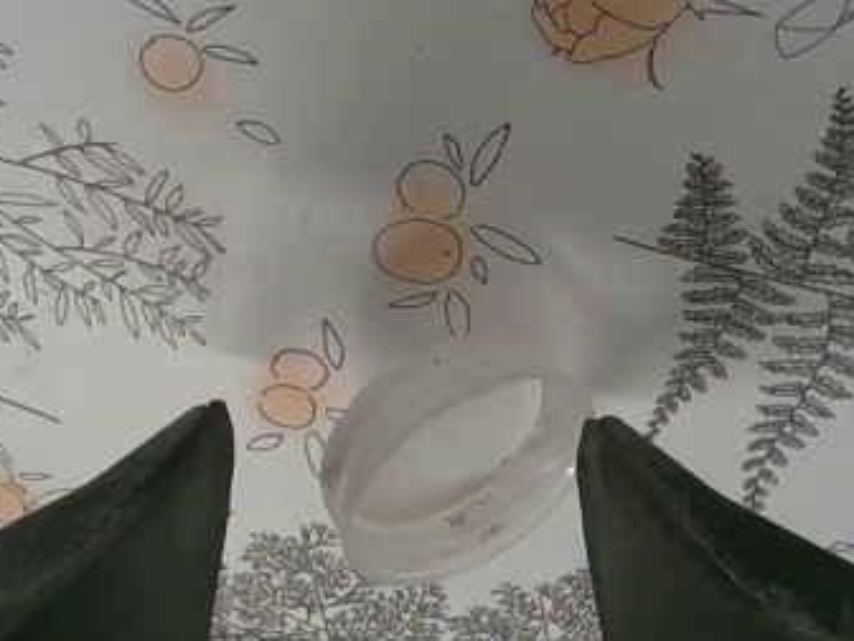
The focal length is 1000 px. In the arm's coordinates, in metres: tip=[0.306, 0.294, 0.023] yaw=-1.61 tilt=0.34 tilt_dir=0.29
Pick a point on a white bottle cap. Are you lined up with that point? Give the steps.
White bottle cap: pixel (451, 456)
Spot straight below the gripper: (411, 383)
Gap right in the picture ~ 0.007 m
Gap up in the picture ~ -0.015 m
Picture right, in the arm's axes = (cos(yaw), sin(yaw)) = (cos(-1.61), sin(-1.61)) = (-0.039, -0.999)
Picture up, in the arm's axes = (-sin(yaw), cos(yaw)) = (0.999, -0.039)
Move = gap right * picture right + gap up * picture up = 0.007 * (-0.039, -0.999) + (-0.015) * (0.999, -0.039) = (-0.015, -0.006) m
Goal = tip + move = (0.306, 0.294) + (-0.015, -0.006) = (0.291, 0.288) m
Length of the move = sqrt((-0.015)**2 + (-0.006)**2) = 0.016 m
Lined up (within 0.02 m)? 0.016 < 0.02, so yes
